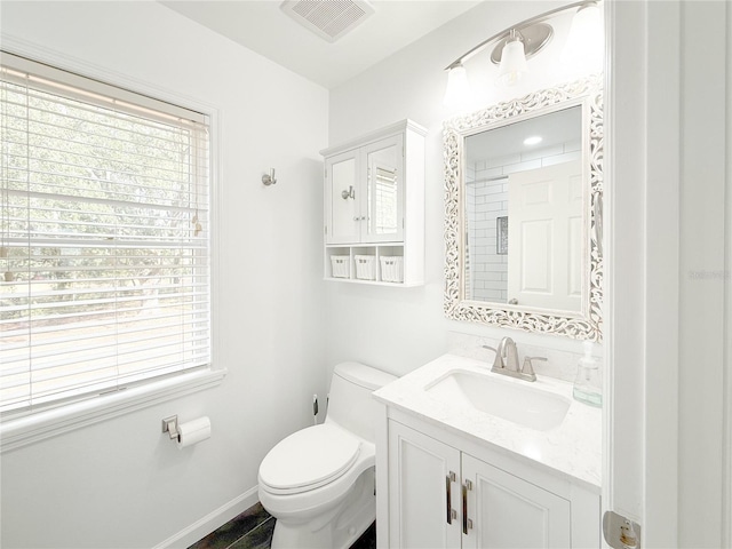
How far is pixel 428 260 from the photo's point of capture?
1575 mm

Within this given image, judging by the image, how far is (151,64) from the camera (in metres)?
1.36

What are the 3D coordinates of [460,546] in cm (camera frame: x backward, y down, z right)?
(-94, 82, 29)

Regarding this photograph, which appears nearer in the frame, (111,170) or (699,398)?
(699,398)

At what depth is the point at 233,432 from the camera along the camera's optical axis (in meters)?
1.65

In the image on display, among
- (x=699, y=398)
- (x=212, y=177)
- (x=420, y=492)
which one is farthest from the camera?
(x=212, y=177)

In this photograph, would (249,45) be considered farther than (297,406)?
No

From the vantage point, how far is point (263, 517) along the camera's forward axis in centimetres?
165

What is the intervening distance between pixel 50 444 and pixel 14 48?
1399mm

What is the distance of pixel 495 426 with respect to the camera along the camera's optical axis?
93 cm

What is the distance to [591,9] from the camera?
3.47 ft

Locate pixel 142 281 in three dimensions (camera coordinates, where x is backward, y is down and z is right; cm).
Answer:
(-137, 3, -99)

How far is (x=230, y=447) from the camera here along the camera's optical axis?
1.64m

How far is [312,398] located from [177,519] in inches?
34.0

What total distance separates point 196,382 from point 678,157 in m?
1.76

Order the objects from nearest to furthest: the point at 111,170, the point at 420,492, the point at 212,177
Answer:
the point at 420,492
the point at 111,170
the point at 212,177

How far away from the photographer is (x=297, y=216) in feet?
6.33

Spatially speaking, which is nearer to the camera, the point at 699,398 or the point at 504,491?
the point at 699,398

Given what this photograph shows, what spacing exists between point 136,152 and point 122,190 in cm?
18

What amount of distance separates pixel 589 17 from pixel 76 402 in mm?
2341

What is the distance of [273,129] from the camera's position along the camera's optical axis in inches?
70.6

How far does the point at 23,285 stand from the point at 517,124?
196 centimetres

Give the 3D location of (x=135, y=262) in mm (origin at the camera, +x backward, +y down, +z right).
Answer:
(-1352, -52, -1001)
